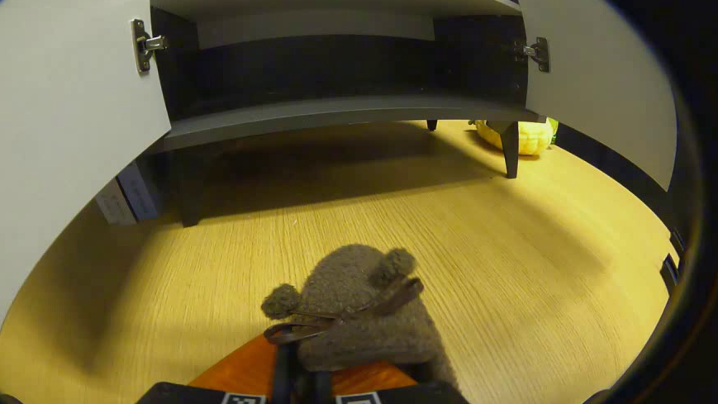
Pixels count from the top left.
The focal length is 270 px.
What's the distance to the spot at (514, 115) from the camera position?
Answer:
Roughly 29.6 cm.
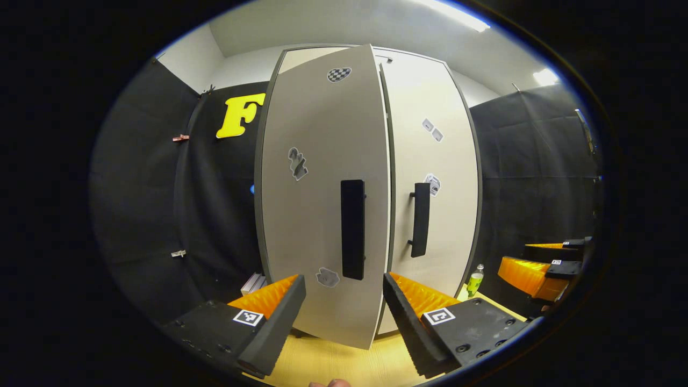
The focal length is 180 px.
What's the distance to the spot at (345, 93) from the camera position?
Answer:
Roughly 25.5 cm.
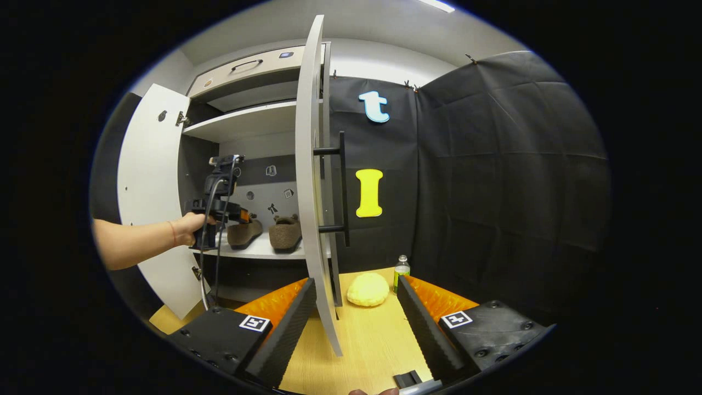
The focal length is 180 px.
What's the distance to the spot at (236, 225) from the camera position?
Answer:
Roughly 44.2 cm.
